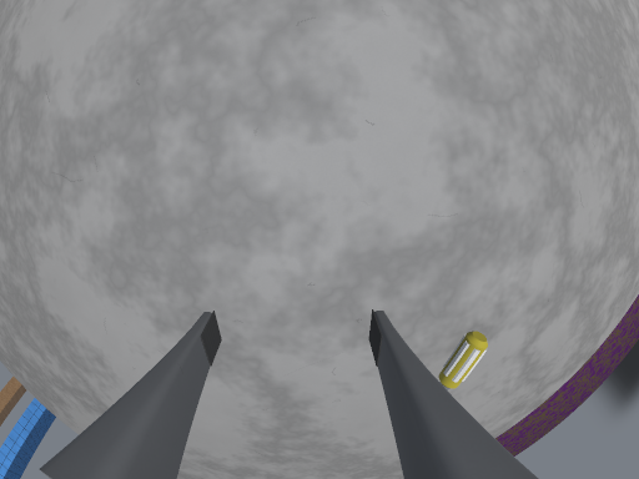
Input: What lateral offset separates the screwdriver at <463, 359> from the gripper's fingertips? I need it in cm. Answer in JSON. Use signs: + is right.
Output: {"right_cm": 10.4}
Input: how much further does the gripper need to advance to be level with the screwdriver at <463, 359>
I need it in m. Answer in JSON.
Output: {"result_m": 0.007}
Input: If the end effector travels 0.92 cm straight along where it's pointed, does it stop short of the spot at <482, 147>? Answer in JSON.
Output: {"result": true}
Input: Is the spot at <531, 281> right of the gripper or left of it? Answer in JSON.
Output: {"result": "right"}
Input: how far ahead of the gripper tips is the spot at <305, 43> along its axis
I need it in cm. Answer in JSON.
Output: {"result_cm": 1.9}
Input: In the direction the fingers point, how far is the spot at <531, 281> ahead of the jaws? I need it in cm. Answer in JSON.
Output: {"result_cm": 2.0}
